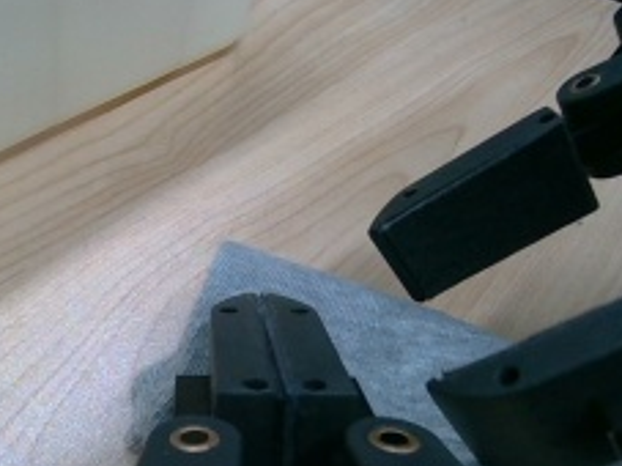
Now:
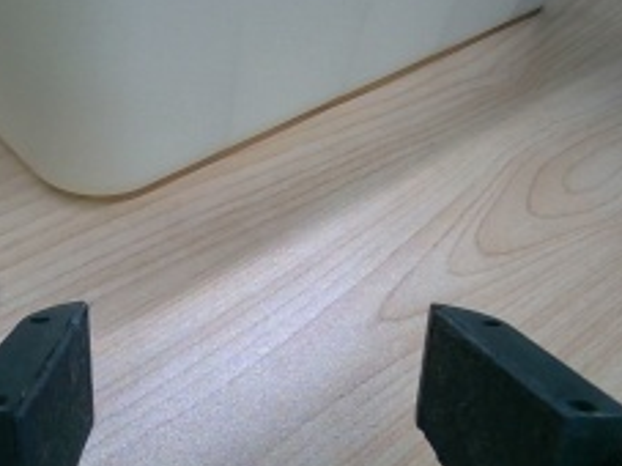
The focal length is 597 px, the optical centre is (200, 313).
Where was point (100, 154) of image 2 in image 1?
out of view
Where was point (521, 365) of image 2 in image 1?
on the gripper
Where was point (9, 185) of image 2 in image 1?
out of view
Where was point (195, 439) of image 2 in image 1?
out of view
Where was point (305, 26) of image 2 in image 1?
out of view
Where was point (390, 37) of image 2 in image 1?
out of view
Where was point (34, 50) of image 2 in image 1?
out of view
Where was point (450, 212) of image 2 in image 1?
[6, 402]
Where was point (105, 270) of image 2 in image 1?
out of view
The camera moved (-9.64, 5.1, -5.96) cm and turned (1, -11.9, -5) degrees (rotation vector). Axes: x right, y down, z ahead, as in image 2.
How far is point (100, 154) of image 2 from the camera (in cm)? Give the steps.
In image 1: out of view, so can't triangulate
Depth by eye ≈ 16.7 cm
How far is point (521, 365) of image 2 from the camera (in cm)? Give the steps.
In image 1: it moves with the camera, so can't triangulate
Depth by eye ≈ 7.7 cm
